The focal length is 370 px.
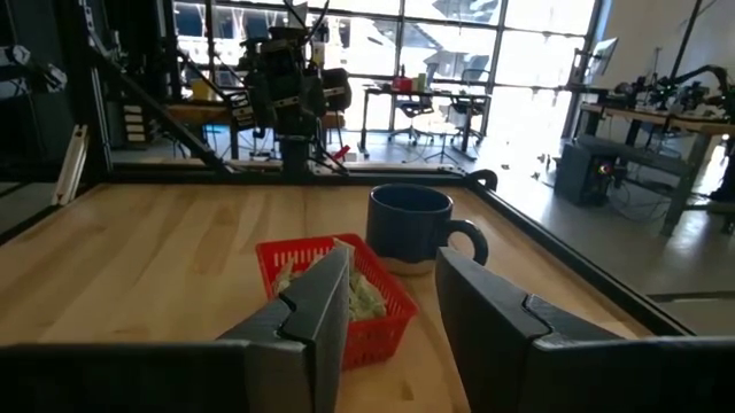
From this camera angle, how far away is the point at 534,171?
386.6cm

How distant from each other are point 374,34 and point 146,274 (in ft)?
14.12

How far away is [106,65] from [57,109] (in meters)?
2.49

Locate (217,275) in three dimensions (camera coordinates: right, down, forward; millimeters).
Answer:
(-168, 81, 426)

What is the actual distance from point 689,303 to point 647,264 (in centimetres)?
40.2

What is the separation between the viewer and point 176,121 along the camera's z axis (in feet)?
2.23

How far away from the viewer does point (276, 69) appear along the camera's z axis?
54.2cm

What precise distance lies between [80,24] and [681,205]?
11.454 ft

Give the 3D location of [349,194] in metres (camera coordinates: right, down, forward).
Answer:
(-0.030, -0.019, 0.716)

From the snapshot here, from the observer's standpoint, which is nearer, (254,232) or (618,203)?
(254,232)

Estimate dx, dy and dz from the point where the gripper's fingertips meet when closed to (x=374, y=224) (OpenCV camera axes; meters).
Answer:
(0.001, 0.005, 0.346)

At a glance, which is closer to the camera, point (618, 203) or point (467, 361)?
point (467, 361)

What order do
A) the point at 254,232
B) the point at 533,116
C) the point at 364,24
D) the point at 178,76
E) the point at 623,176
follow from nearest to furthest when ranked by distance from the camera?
the point at 254,232 → the point at 178,76 → the point at 623,176 → the point at 364,24 → the point at 533,116

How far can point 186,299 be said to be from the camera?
1.245 feet

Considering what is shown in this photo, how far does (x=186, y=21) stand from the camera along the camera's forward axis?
3.77 m

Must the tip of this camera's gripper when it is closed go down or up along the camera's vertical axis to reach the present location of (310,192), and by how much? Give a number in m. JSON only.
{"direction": "up", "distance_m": 0.042}

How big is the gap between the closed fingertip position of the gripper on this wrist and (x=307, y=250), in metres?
0.30

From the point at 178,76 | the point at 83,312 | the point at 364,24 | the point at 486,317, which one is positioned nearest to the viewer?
the point at 486,317

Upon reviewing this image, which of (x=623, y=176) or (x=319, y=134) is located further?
(x=623, y=176)

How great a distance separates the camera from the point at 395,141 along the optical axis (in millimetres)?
4418

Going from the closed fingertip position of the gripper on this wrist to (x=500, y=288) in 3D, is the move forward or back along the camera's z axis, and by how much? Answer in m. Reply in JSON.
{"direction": "back", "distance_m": 0.030}

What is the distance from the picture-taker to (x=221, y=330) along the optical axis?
34.1 cm

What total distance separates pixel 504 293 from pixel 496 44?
4.93 m

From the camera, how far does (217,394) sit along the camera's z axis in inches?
1.39

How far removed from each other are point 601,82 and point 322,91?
4.15 meters

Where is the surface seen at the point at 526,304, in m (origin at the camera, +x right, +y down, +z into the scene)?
(0.031, 0.019, 0.072)

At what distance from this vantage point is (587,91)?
3.53 metres
